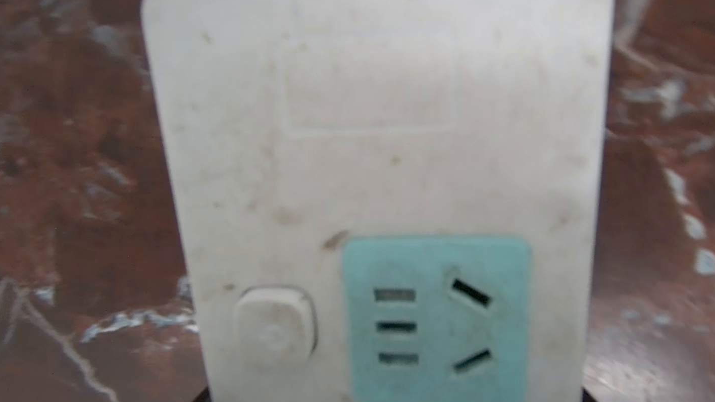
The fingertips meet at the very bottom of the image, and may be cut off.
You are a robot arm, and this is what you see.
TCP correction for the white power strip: 2mm to the left, 76mm up
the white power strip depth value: 57mm
